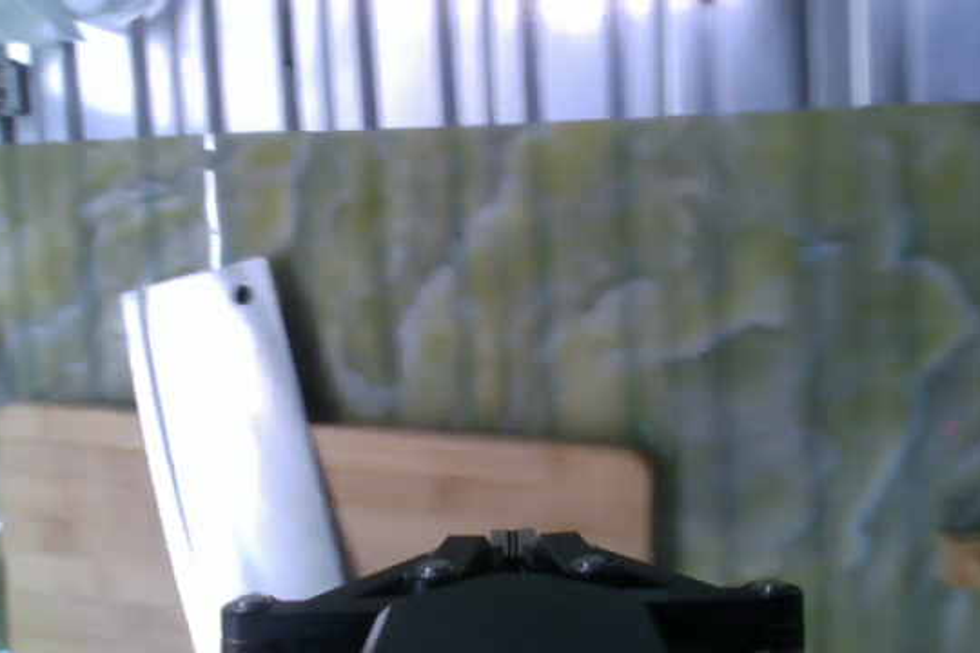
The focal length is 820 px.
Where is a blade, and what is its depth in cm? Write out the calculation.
Location: (242, 499)
Edge pixels: (153, 475), (308, 436)
Size in pixels = √((308 - 153)² + (475 - 436)²) = 160 px
Real size ≈ 8.3 cm
Distance from the camera = focal length × real size / size in pixels = 820 × 8.3 / 160 = 42.5 cm
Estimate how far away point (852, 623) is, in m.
0.373
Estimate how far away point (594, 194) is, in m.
0.379
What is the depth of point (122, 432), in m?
0.413
